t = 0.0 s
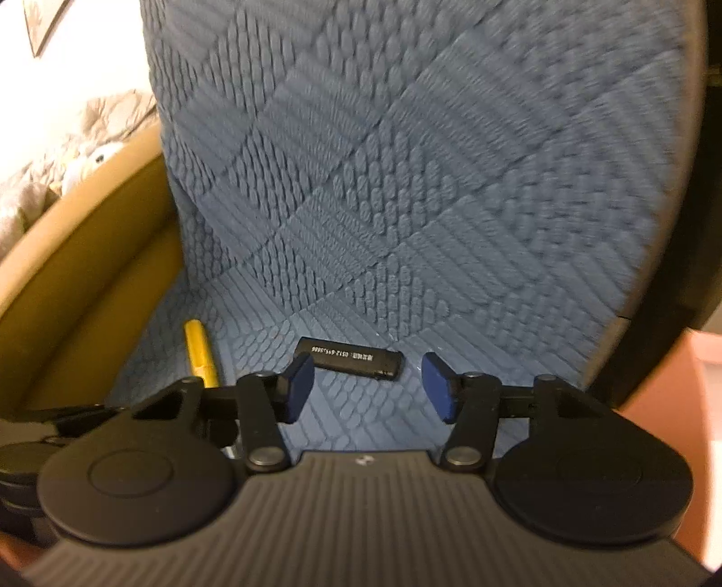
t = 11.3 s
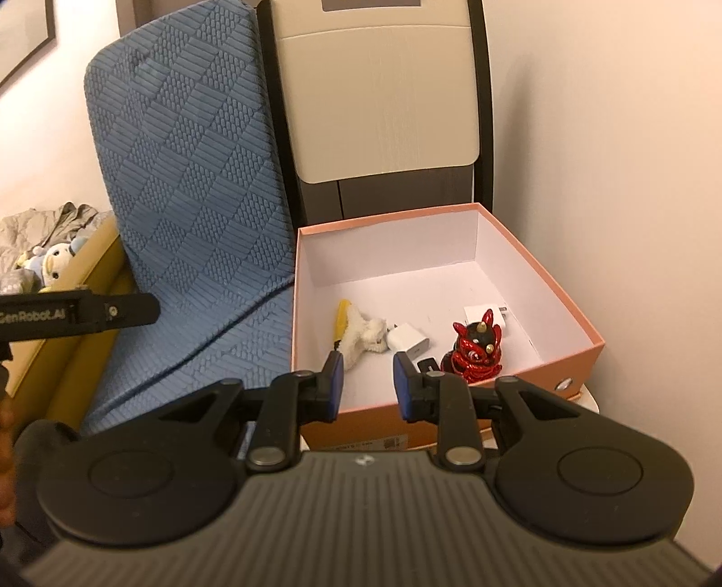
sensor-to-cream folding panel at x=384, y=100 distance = 43.0 cm
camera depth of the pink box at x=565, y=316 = 32.0 cm
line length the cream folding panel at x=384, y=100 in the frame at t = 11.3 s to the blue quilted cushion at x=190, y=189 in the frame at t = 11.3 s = 34.4 cm
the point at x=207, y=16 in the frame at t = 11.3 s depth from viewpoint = 34.2 cm
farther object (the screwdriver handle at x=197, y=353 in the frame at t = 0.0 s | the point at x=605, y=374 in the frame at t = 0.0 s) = the screwdriver handle at x=197, y=353 in the frame at t = 0.0 s
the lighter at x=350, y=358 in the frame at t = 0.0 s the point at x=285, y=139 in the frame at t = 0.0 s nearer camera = the point at x=285, y=139 in the frame at t = 0.0 s
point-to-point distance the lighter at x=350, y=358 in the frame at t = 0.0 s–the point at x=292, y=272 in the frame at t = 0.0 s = 7.6 cm
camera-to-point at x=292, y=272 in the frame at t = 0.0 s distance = 24.4 cm
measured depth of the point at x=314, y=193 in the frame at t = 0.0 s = 19.8 cm
